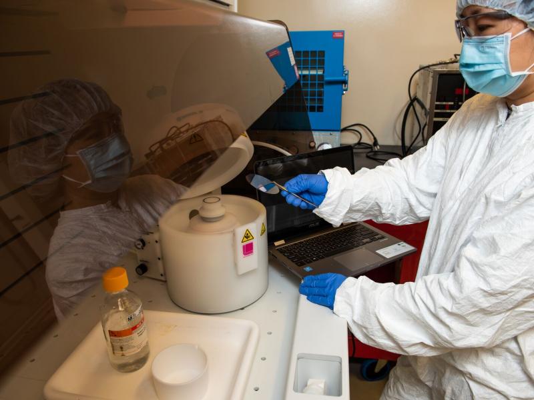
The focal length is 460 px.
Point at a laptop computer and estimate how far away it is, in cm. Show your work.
Pixel: (314, 231)
Opposite edges: (257, 162), (369, 270)
Apparent size = √((369 - 257)² + (270 - 162)²) = 156 px
True size ≈ 43.0 cm
Depth = focal length × true size / apparent size = 460 × 43.0 / 156 = 126.8 cm
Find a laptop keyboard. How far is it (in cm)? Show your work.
Pixel: (328, 245)
Opposite edges: (284, 255), (378, 233)
Apparent size = √((378 - 284)² + (255 - 233)²) = 97 px
True size ≈ 26.7 cm
Depth = focal length × true size / apparent size = 460 × 26.7 / 97 = 126.6 cm
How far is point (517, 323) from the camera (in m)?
0.903
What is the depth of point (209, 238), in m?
0.930
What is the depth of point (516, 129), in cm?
95.6
